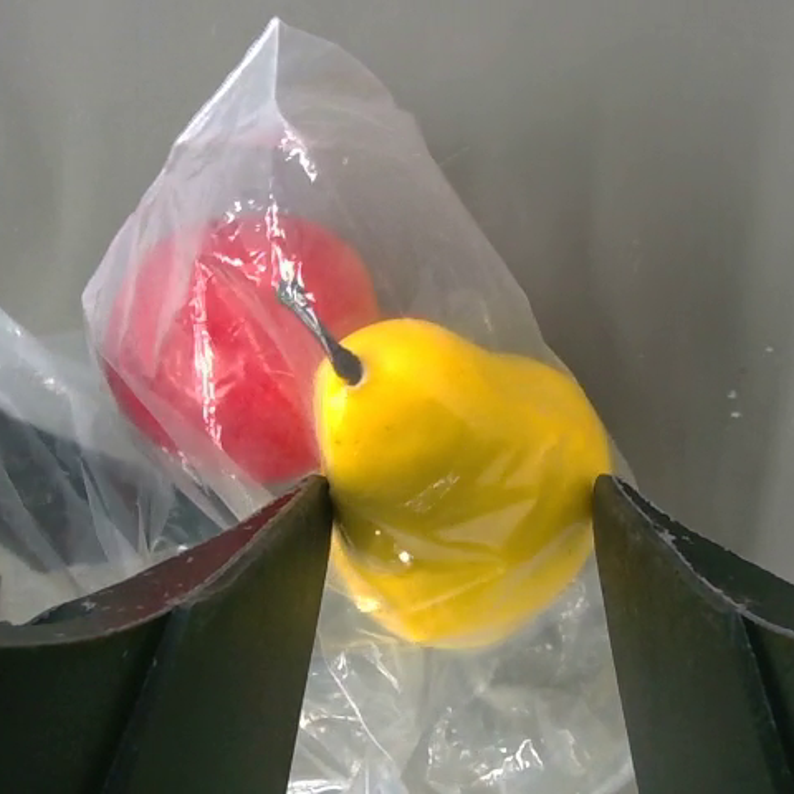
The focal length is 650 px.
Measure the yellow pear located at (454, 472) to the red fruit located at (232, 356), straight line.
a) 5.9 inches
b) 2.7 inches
b

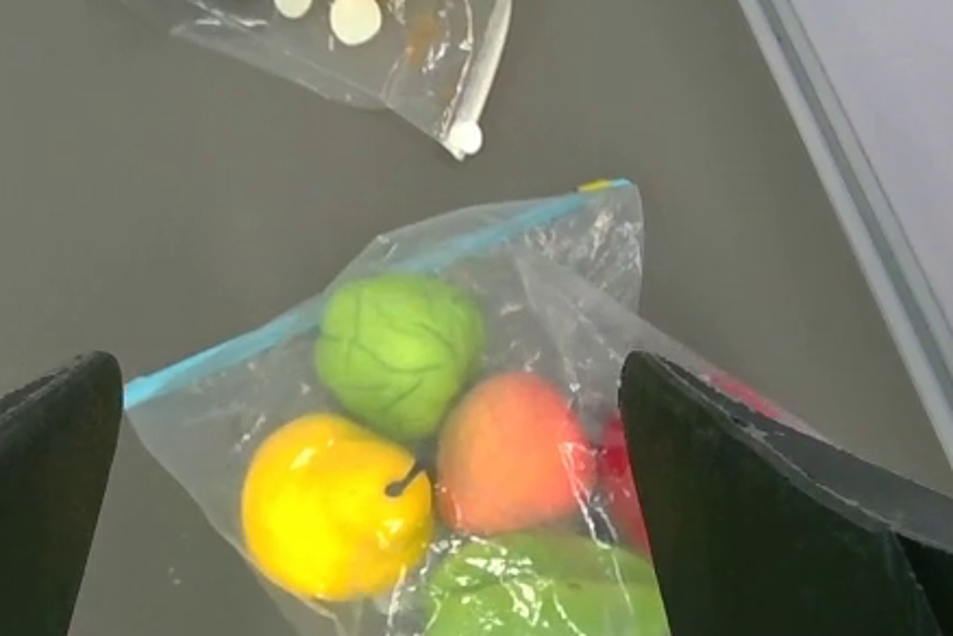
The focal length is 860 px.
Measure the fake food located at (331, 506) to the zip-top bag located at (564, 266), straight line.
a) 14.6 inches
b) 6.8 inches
b

